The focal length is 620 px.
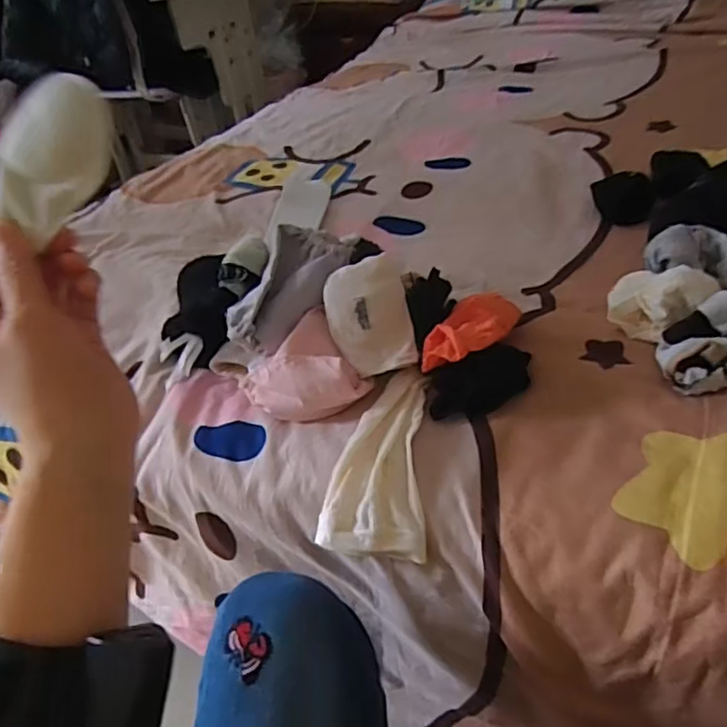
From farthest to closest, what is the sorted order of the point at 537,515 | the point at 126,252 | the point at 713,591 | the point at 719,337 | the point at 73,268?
the point at 126,252 → the point at 719,337 → the point at 537,515 → the point at 713,591 → the point at 73,268

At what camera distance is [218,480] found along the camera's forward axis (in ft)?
1.693

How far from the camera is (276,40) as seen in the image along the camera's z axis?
2001 millimetres

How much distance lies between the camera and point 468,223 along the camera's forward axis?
76.9cm

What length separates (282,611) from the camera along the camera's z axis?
1.370 feet

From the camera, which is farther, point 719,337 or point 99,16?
point 99,16

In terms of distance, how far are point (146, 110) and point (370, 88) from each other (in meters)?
1.179

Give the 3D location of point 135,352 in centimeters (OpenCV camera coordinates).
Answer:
(-23.5, -1.1, 64.0)

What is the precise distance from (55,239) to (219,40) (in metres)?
1.541

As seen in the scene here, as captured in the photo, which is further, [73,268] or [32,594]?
[73,268]

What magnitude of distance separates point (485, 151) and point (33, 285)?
29.72 inches

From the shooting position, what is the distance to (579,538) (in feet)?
1.387

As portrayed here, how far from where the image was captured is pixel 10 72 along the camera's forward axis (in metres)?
1.573

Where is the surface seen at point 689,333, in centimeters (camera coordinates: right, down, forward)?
(26.4, -2.4, 50.2)

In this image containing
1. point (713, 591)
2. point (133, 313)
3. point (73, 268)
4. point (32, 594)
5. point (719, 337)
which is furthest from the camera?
point (133, 313)

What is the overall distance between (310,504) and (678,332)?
32.8 centimetres

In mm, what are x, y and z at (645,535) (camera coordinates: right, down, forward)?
(186, 114, 410)

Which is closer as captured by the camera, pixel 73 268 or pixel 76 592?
pixel 76 592

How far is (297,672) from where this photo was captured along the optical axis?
39.2cm

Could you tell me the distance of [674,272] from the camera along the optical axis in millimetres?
530

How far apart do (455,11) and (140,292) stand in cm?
123.9

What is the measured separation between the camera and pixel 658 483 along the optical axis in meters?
0.441

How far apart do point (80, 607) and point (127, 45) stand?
154.3cm
